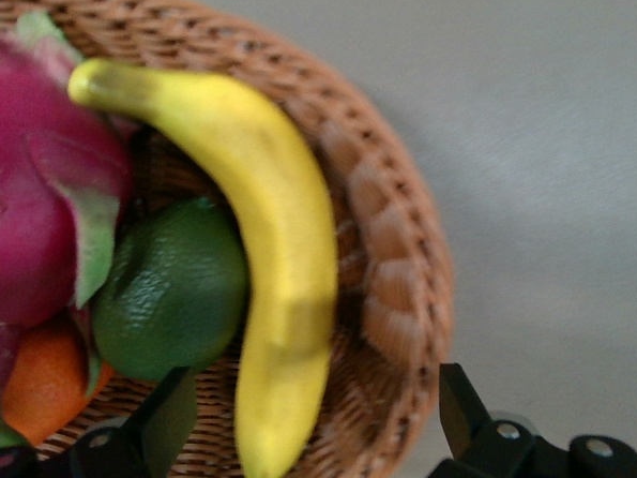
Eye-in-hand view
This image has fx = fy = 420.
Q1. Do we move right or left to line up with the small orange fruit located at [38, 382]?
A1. Left

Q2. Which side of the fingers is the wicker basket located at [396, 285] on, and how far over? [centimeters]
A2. 3.3 centimeters right

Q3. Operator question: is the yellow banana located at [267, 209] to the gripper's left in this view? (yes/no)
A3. Yes

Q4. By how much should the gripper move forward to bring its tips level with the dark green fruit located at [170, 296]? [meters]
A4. 0.011 meters

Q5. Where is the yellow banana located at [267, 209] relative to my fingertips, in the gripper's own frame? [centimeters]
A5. 2.1 centimeters left, 6.4 centimeters up, 1.4 centimeters forward

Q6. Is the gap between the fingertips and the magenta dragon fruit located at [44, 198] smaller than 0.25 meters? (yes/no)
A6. Yes

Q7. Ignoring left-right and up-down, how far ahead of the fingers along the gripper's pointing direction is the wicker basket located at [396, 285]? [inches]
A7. 0.7 inches

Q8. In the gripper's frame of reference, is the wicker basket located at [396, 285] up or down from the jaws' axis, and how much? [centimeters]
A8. 3.1 centimeters up

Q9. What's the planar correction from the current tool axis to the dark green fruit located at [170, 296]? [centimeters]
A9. 6.1 centimeters left, 2.8 centimeters up

